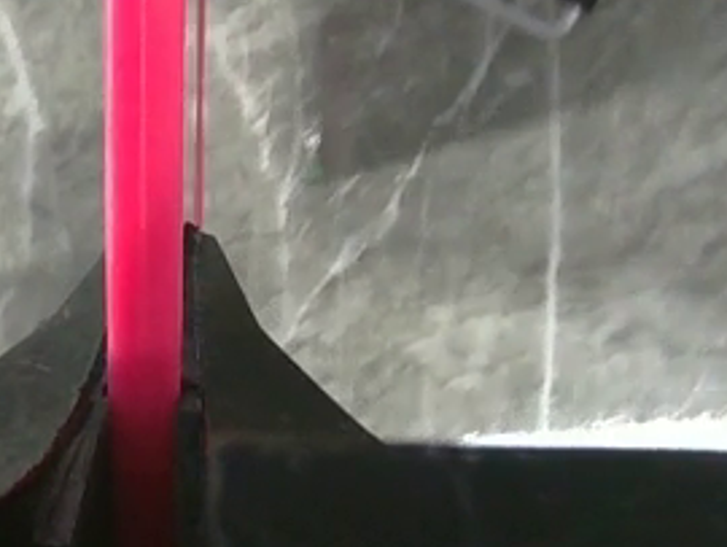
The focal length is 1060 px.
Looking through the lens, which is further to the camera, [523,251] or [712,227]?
[523,251]

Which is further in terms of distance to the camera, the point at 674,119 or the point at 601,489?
the point at 674,119

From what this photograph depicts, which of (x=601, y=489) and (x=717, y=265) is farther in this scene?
(x=717, y=265)

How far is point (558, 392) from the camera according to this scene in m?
0.356

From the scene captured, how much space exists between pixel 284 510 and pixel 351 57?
0.343 metres

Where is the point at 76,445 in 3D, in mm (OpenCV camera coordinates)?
(-21, 13, 79)

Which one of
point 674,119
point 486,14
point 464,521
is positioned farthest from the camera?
point 486,14

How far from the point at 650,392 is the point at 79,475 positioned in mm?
286

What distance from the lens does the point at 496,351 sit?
365mm

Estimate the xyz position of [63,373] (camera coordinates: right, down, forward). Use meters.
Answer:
(-0.026, 0.009, 0.092)

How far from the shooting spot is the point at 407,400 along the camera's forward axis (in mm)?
390

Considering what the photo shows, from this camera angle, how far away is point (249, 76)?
1.292 ft

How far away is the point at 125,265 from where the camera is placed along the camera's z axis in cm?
8.6

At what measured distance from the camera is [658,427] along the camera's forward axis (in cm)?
34.1

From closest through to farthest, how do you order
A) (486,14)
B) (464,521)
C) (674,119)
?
(464,521) → (674,119) → (486,14)

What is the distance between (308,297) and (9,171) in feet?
0.588

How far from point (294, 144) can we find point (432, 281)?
0.234ft

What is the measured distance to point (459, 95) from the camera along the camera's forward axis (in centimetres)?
34.9

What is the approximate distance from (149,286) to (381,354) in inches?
12.07

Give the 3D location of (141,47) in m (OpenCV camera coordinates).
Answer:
(-0.017, -0.017, 0.080)

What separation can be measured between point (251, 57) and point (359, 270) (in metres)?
0.089

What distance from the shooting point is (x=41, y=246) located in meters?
0.486

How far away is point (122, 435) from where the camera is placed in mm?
90
